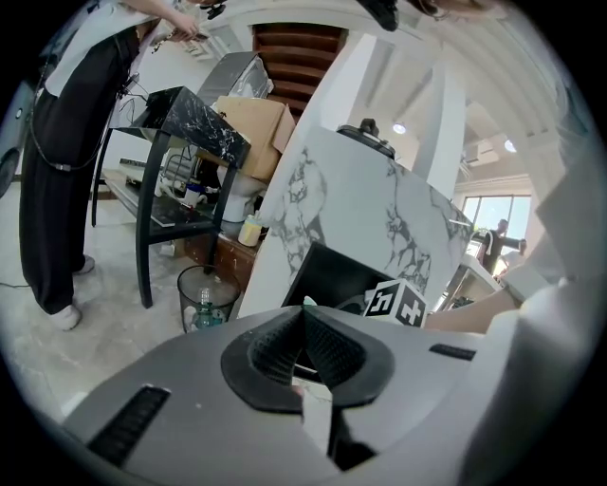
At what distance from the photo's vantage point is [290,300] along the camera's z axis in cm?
29.6

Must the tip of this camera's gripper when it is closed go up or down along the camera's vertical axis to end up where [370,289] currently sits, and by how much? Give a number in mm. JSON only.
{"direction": "down", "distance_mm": 51}

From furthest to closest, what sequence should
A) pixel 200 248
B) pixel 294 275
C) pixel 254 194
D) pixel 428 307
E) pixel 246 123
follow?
pixel 254 194 → pixel 200 248 → pixel 246 123 → pixel 294 275 → pixel 428 307

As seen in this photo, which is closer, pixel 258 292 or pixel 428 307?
pixel 428 307

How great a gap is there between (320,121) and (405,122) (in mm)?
6077

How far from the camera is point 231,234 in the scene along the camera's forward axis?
2.866 ft

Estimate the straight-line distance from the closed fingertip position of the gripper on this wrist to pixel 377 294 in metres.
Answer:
0.153

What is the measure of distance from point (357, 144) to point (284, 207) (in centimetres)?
18.9

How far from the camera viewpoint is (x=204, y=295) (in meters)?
0.550

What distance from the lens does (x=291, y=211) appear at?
27.3 cm

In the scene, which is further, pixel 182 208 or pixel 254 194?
pixel 254 194

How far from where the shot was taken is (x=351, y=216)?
0.261 meters

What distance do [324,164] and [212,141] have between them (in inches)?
20.13

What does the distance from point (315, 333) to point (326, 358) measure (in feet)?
0.059

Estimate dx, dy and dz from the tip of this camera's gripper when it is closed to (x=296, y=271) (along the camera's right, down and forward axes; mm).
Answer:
(-19, 13, 182)

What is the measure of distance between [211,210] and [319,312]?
1.362 metres

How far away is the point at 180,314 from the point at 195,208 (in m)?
0.847

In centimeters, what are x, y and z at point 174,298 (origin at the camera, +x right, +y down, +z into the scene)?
(-65.1, 30.7, 56.1)

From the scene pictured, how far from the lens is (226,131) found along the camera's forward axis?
0.482 metres

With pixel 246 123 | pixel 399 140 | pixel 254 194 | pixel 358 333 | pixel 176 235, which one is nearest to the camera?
pixel 358 333

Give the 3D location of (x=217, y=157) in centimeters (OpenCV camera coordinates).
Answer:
(-37.1, -36.2, 52.8)

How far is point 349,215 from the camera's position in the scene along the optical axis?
0.261 metres

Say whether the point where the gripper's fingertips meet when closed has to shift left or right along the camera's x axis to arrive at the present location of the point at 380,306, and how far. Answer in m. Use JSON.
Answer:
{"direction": "right", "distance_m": 0.106}

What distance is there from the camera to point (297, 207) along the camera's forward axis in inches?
10.64

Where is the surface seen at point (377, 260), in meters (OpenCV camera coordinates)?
(0.152, 0.044, 0.267)

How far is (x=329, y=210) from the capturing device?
0.864ft

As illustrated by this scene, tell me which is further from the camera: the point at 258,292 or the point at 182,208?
the point at 182,208
